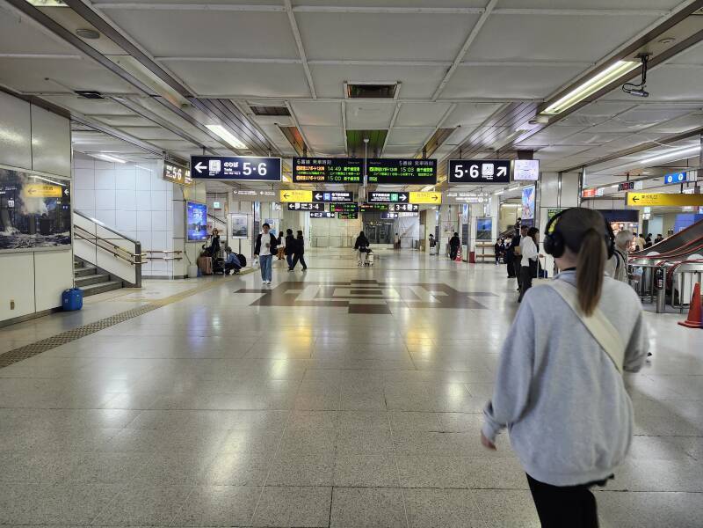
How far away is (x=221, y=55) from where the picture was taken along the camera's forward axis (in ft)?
19.1

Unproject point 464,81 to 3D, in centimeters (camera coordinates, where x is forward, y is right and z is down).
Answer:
(667, 167, -269)

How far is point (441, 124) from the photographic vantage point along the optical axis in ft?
32.0

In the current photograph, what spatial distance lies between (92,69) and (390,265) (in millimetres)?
16254

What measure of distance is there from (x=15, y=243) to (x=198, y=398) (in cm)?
540

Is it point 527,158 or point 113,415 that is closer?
point 113,415

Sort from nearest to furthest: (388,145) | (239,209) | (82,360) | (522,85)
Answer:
1. (82,360)
2. (522,85)
3. (388,145)
4. (239,209)

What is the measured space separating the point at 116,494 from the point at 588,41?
20.7 ft

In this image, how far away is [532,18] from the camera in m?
4.71

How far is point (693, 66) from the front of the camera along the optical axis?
6.04 m

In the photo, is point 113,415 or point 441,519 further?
point 113,415

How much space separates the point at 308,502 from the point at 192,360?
11.0 ft

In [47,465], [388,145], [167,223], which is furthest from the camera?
[167,223]

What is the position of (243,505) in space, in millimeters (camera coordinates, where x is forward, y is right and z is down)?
(2619, -625, 1400)

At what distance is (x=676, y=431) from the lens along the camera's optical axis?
362 centimetres

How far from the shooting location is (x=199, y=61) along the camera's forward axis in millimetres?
5977

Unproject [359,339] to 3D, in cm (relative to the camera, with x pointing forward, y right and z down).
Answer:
(665, 12, 111)

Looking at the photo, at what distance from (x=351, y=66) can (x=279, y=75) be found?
43.8 inches

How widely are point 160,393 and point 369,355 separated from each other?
2533 millimetres

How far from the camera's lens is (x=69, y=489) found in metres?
2.75

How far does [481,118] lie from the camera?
9234mm

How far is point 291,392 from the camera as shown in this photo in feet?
14.5
